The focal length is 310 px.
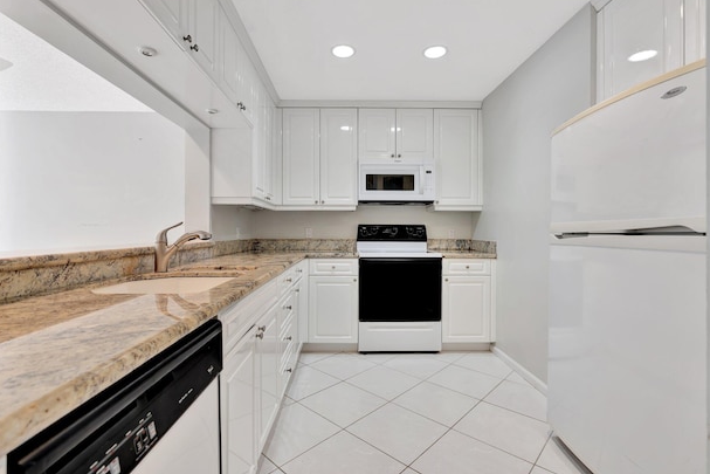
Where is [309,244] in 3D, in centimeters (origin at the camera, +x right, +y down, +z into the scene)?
(-50, 7, 341)

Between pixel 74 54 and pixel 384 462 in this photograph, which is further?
pixel 384 462

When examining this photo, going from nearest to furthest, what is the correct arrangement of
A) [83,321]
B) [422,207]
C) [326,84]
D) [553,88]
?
[83,321] → [553,88] → [326,84] → [422,207]

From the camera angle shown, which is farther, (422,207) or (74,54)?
(422,207)

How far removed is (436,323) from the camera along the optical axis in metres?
2.87

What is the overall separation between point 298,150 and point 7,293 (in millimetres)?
2505

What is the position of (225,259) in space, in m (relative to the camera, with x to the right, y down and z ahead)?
(-0.96, 0.16, 2.30)

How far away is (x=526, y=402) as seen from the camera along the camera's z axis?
6.71 feet

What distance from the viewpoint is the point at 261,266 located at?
177cm

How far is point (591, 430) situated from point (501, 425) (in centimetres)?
55

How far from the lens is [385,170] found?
310 cm

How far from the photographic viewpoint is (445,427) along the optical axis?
1.76 meters

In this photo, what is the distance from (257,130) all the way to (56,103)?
1493 millimetres

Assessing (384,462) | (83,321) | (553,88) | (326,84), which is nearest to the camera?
(83,321)

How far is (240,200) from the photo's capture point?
7.52 ft

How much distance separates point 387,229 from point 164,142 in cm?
217

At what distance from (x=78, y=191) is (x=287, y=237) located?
1762 millimetres

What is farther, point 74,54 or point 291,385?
point 291,385

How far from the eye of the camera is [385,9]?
72.4 inches

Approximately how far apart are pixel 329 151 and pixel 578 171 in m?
2.21

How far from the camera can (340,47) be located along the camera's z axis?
7.23ft

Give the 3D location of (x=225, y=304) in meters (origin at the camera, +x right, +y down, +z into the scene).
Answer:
(-0.38, 0.20, 0.90)

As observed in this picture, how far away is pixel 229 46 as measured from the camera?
178 centimetres
